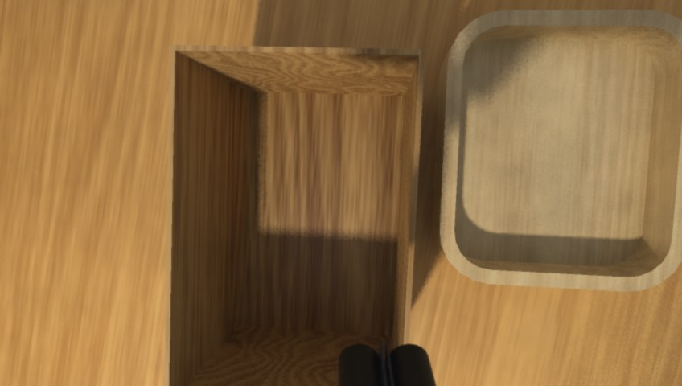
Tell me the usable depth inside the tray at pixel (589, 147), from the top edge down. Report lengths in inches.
1
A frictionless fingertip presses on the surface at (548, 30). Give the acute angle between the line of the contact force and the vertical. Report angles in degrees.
90
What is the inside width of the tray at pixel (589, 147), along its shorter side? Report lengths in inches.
4
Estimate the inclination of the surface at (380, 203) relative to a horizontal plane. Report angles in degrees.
0
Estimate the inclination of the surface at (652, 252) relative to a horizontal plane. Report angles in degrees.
90
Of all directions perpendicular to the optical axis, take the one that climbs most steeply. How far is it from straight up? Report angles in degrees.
84
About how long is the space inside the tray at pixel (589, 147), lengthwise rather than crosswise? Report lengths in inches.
5
